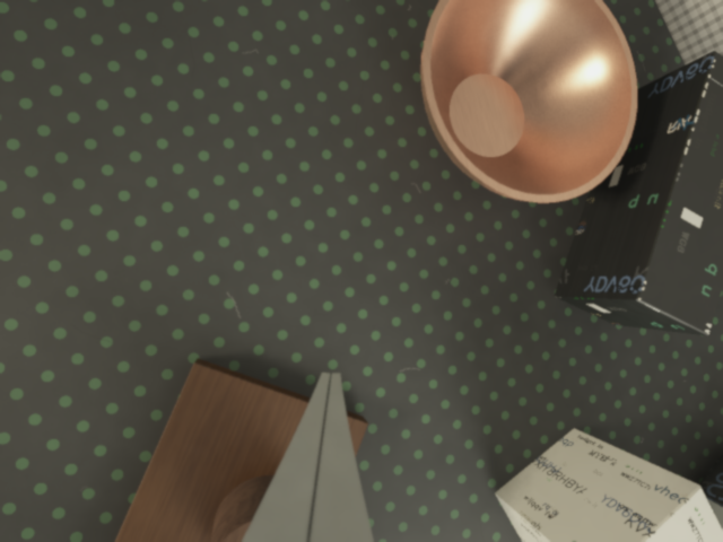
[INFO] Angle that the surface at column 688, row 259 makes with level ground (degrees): 0
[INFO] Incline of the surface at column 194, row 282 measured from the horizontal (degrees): 0
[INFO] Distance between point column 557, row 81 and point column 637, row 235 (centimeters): 11
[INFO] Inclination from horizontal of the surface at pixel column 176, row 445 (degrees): 0
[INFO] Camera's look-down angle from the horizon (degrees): 76
